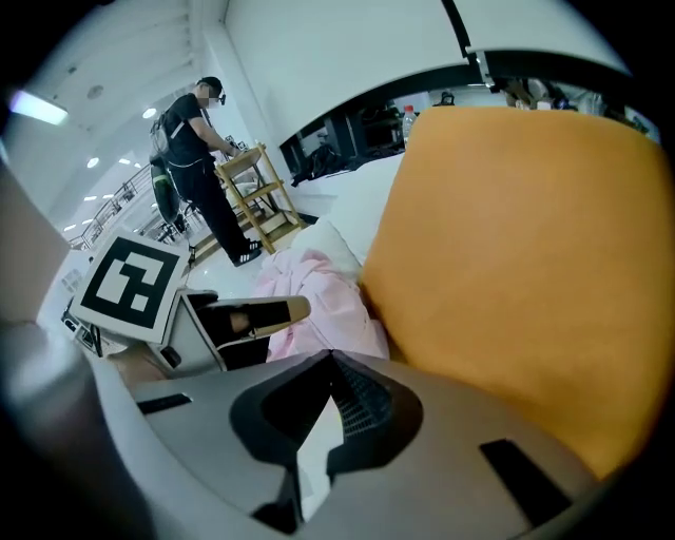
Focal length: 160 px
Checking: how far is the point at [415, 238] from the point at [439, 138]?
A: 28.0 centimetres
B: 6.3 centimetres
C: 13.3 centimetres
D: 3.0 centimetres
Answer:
C
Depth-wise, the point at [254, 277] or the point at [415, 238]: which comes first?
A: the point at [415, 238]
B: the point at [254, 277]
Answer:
A
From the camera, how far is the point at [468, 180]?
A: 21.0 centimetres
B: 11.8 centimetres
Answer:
B
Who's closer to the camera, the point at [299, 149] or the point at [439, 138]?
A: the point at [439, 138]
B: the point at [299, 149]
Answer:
A
